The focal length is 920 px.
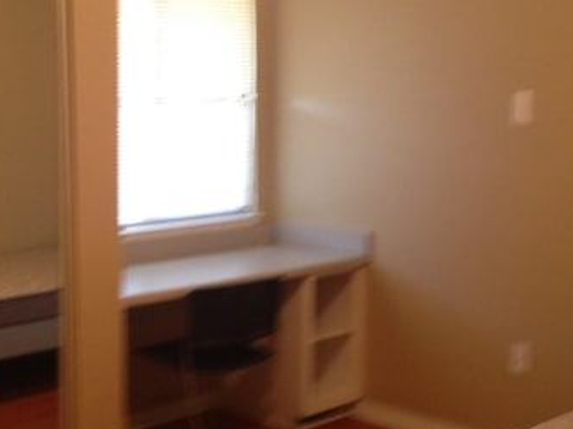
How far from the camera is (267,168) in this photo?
15.3 ft

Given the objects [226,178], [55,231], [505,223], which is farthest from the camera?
[226,178]

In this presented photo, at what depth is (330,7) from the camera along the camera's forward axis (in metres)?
4.34

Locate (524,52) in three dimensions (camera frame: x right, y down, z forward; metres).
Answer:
(0.94, -0.64, 3.67)

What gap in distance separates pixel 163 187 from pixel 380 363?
4.29 feet

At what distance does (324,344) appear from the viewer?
14.4 ft

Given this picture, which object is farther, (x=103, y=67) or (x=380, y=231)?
(x=380, y=231)

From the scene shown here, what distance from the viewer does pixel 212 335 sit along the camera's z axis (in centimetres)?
363

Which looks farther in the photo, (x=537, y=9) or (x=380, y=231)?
(x=380, y=231)

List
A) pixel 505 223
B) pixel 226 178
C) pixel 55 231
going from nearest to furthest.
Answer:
pixel 55 231, pixel 505 223, pixel 226 178

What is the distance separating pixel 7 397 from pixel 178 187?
4.43ft

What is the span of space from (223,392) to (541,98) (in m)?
2.04

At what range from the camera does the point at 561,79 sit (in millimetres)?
3567

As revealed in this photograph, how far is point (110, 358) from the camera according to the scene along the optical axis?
334cm

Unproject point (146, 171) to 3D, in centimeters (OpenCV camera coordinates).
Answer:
(-63, -19, 412)

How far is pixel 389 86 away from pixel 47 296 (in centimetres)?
181

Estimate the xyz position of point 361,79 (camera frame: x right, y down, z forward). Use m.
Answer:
(0.35, -0.62, 4.26)

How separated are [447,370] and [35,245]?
1.89 meters

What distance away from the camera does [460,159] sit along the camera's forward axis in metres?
3.91

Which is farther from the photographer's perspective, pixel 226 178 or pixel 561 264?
pixel 226 178

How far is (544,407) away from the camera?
3745 millimetres

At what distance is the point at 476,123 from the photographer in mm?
3843

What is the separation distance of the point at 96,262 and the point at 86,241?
9 cm
